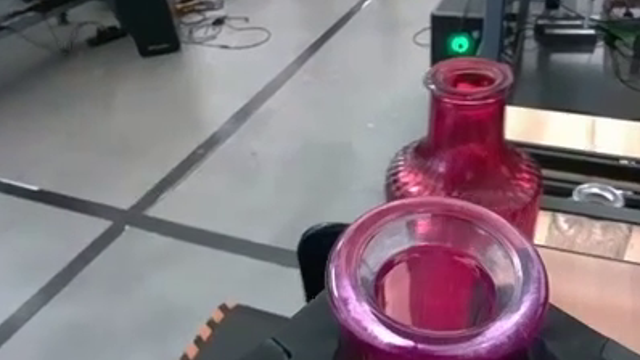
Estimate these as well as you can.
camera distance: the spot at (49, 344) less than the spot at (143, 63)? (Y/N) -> Y
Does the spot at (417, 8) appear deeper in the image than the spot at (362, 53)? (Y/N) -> Y
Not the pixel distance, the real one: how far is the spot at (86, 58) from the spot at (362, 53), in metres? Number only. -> 1.68
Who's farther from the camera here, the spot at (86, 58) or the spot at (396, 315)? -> spot at (86, 58)
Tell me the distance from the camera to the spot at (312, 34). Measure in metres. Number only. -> 3.32
